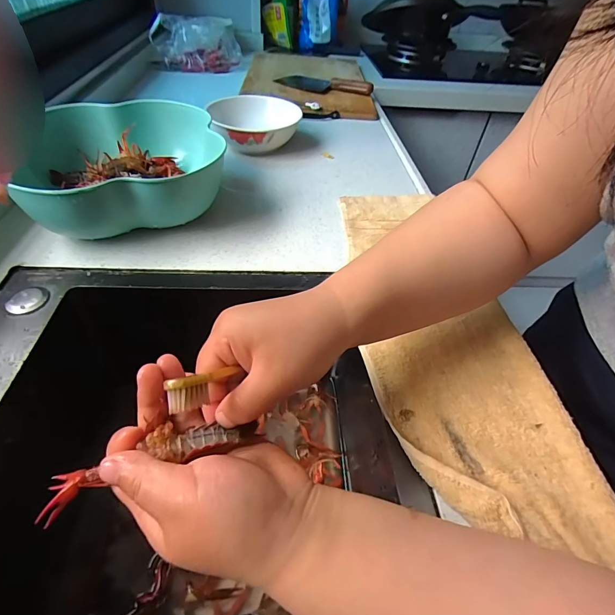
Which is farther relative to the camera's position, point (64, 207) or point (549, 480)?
point (64, 207)

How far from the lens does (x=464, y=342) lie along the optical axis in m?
0.355

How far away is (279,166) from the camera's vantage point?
57.8 centimetres

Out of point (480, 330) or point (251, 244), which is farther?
point (251, 244)

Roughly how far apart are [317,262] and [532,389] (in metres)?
0.242

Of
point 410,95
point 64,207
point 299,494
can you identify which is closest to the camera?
point 299,494

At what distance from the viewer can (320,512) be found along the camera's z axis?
0.638ft

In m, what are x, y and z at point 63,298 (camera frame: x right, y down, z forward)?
(-0.249, -0.011, 0.367)

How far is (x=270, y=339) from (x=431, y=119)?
1.042 m

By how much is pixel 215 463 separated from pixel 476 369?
0.810 feet

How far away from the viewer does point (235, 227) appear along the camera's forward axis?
0.459 metres

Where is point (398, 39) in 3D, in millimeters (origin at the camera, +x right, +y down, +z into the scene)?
(291, -857, 1101)

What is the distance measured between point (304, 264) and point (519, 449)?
263 mm

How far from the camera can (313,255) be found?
435 mm

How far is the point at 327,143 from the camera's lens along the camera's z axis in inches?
26.03

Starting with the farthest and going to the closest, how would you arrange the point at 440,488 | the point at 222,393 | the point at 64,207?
the point at 64,207 → the point at 440,488 → the point at 222,393

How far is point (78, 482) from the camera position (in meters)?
0.192

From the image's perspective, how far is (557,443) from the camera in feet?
0.956

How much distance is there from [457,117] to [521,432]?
3.280 ft

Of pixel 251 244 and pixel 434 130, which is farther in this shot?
pixel 434 130

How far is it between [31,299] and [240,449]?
0.959ft

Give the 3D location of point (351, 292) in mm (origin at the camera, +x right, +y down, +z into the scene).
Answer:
(28, -10, 232)

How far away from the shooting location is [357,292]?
23.2 cm
